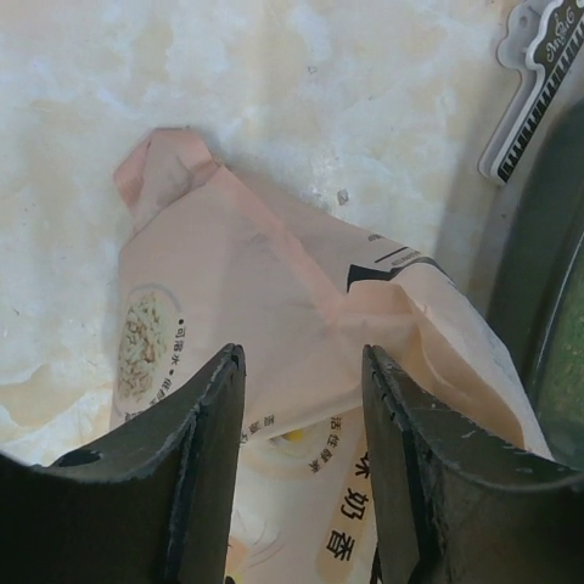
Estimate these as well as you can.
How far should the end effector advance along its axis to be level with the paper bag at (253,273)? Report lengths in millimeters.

46

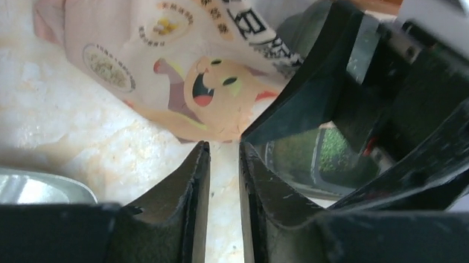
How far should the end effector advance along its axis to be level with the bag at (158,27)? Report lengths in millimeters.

98

